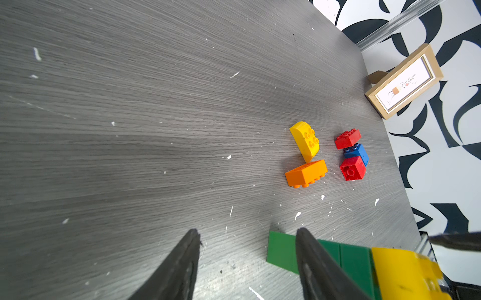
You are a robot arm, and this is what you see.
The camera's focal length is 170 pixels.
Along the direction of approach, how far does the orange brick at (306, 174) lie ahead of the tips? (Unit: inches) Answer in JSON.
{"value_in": 4.9}

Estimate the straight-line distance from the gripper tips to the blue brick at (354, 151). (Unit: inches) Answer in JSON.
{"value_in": 14.0}

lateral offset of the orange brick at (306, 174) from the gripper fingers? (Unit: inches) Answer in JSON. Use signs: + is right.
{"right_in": 3.3}

